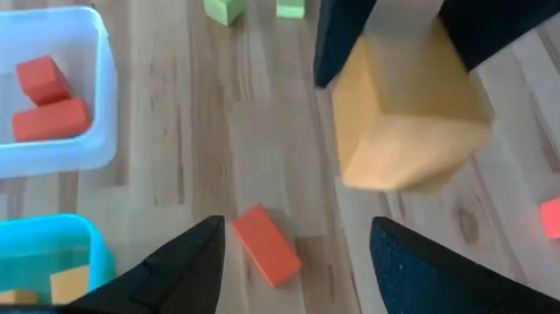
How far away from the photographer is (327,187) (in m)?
0.325

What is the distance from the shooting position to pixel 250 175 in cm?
32.5

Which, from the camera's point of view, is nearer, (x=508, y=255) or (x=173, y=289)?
(x=173, y=289)

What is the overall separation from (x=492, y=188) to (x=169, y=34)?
1.144 feet

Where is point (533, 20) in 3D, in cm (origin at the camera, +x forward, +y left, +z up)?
(12.4, -8.3, 4.5)

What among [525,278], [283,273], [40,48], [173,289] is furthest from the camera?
[40,48]

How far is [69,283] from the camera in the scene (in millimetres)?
248

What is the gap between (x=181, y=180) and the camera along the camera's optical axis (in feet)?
1.046

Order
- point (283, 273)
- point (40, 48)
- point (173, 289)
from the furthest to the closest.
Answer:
point (40, 48) > point (283, 273) > point (173, 289)

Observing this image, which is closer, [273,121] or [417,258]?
[417,258]

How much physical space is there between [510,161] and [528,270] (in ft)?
0.331

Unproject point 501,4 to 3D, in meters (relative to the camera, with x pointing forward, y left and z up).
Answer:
(0.126, -0.074, 0.051)

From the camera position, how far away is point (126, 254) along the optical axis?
289 millimetres

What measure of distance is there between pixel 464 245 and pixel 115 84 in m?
0.338

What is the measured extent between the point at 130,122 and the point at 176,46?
98mm

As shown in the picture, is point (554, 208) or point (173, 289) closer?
point (173, 289)

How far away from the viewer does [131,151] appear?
0.327m

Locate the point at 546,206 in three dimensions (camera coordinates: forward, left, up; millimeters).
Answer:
(320, -231, -43)

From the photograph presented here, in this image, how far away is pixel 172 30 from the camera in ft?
1.276

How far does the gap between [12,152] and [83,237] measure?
8.0cm

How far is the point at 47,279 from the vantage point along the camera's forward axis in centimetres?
27.4

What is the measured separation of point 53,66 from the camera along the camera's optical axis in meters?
0.325

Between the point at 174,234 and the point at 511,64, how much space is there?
15.20 inches
